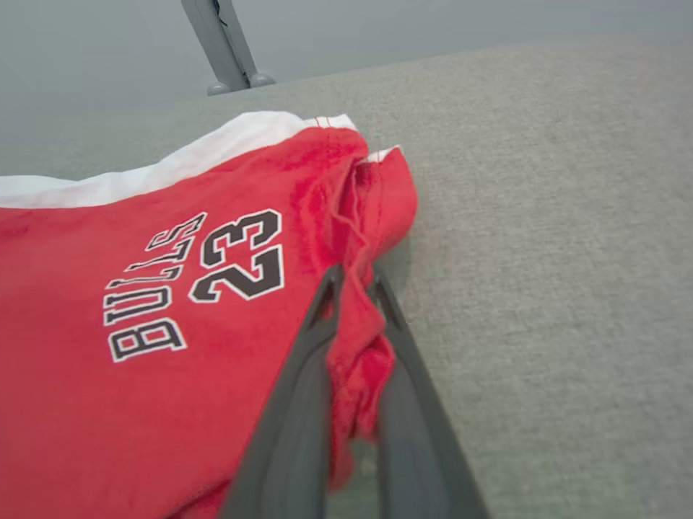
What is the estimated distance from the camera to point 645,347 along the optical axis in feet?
0.361

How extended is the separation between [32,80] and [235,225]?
65.2cm

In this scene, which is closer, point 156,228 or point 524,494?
point 524,494

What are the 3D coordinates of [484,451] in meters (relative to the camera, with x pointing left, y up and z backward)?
(-0.040, -0.056, -0.101)

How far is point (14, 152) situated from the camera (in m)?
0.265

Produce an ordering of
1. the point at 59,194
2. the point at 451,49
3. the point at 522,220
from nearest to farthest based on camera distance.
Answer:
1. the point at 522,220
2. the point at 59,194
3. the point at 451,49

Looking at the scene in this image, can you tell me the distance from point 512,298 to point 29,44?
2.311 ft

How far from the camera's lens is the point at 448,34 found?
480 millimetres

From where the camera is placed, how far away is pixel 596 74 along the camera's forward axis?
0.205 metres

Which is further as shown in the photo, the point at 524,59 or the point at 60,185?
the point at 524,59

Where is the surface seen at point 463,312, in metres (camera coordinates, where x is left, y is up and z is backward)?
(-0.042, -0.019, -0.126)

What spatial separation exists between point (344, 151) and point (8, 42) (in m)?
0.648

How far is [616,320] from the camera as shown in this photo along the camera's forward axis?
11.6cm

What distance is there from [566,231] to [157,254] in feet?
0.534

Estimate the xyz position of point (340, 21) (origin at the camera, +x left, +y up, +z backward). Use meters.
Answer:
(0.008, 0.324, -0.470)

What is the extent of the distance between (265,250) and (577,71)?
0.224 metres

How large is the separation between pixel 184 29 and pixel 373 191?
1.686 feet

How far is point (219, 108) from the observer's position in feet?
0.811

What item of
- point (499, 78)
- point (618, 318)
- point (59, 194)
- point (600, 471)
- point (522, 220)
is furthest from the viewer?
point (499, 78)

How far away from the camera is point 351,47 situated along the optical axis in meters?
0.497

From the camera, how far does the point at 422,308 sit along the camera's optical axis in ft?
0.423

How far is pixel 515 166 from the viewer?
165 mm

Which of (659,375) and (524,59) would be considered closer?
(659,375)
